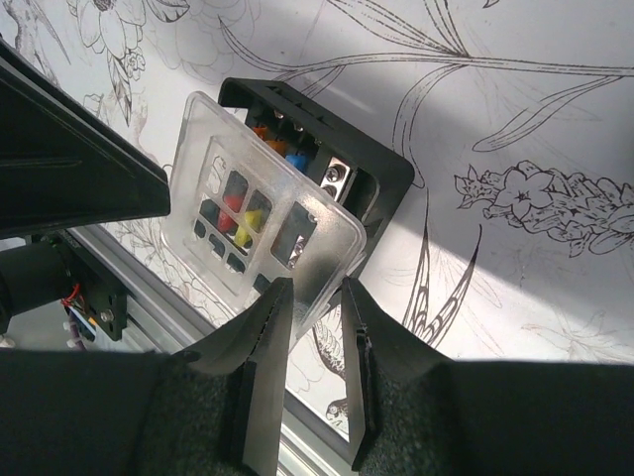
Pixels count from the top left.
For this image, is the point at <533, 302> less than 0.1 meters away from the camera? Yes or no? no
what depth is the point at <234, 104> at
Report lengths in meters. around 0.173 meters
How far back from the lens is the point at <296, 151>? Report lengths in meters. around 0.162 meters
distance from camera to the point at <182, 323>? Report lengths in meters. around 0.321 meters
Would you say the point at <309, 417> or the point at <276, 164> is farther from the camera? the point at <309, 417>
